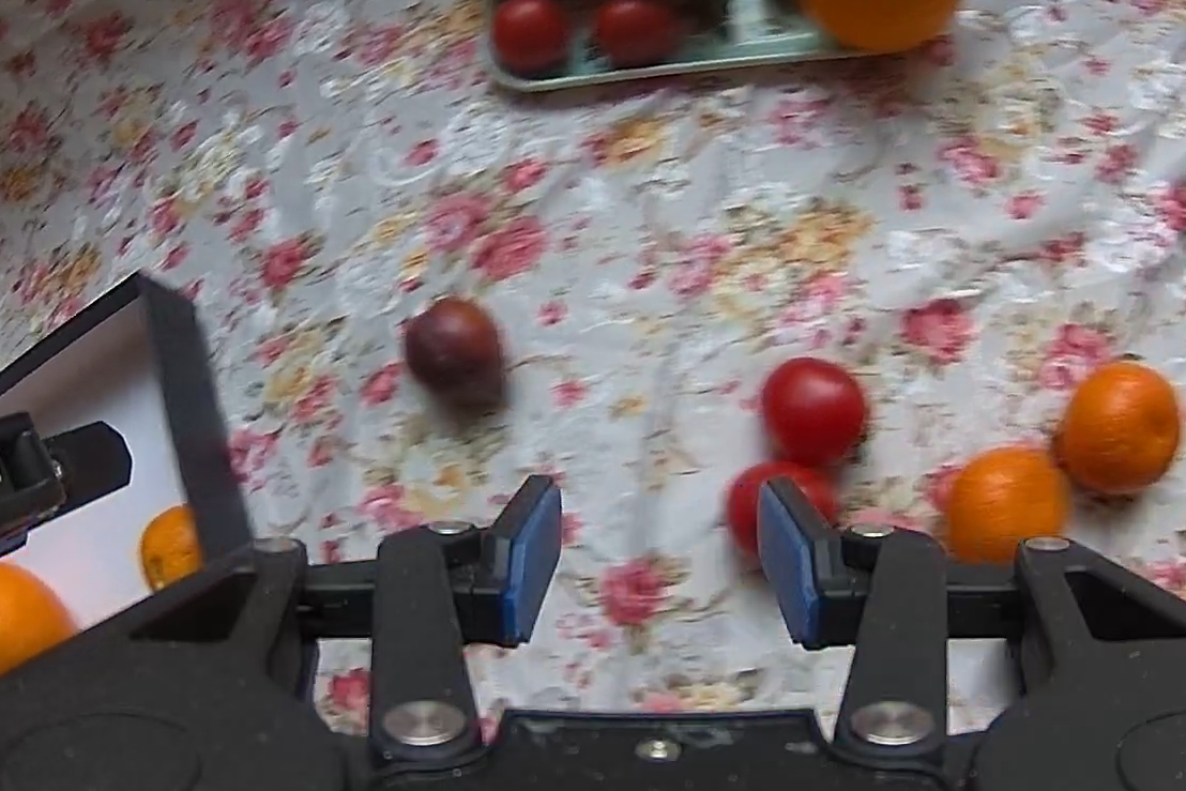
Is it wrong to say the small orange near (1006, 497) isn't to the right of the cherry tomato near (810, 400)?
Yes

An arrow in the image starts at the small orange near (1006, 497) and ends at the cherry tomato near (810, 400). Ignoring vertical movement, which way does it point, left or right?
Left

